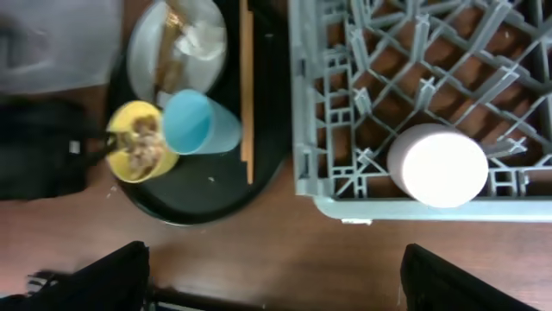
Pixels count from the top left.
Prompt: Starting your eye at the white tissue in the image and moving it to the pink cup, does your gaze move right or left?
Response: right

Prompt: In 'the white tissue is ___ the camera than the pink cup', which phrase, farther from or closer to, would make the sentence wrong?
Response: closer to

Prompt: To bring the white tissue toward the pink cup, should the gripper drag it rightward in the image?
Response: yes

Prompt: Suppose a sound pulse were emitted from the camera. Which would it hit sooner, the pink cup or the white tissue?
Response: the pink cup

Prompt: If the photo is rotated 90 degrees clockwise, which ends up farther left: the white tissue or the pink cup?
Response: the pink cup

